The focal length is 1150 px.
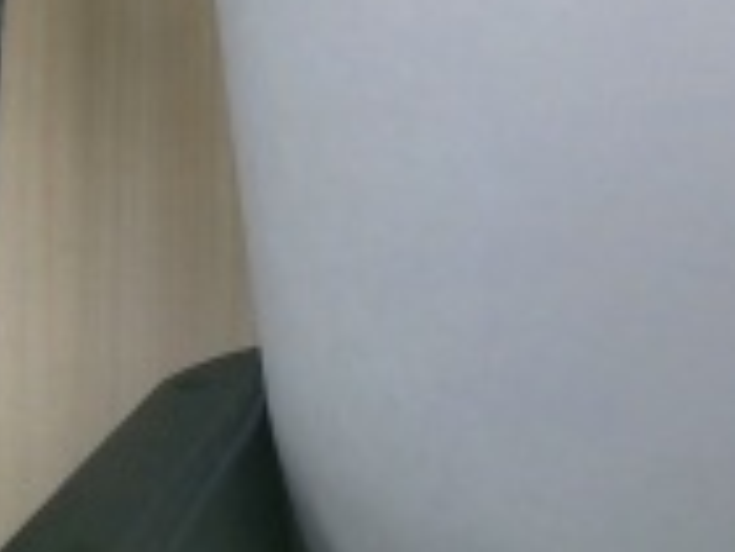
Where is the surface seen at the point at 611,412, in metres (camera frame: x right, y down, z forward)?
(0.014, 0.008, 0.064)

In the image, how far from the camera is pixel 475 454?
0.224 feet

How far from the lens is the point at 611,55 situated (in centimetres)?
5.9

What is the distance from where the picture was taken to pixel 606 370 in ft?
0.209

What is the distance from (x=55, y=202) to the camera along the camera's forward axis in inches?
10.85

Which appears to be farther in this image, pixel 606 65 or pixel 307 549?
pixel 307 549

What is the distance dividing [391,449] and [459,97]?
0.074 feet

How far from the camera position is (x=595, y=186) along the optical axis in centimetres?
6.1

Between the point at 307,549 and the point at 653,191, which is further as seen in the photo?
the point at 307,549

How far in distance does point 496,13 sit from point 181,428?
0.041m

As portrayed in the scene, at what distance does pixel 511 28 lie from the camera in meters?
0.061

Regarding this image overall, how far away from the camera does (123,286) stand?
261mm

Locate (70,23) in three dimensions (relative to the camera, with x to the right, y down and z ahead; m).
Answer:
(-0.070, -0.061, 0.299)

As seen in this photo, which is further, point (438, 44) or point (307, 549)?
point (307, 549)

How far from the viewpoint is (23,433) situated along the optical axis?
25.1cm

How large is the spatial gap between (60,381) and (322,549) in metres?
0.184

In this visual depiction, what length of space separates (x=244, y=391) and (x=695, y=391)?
4.0 cm

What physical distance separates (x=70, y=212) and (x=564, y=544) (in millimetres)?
222

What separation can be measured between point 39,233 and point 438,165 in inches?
8.69

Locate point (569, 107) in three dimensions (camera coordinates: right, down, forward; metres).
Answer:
(0.011, -0.009, 0.061)

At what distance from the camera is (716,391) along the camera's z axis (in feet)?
0.204
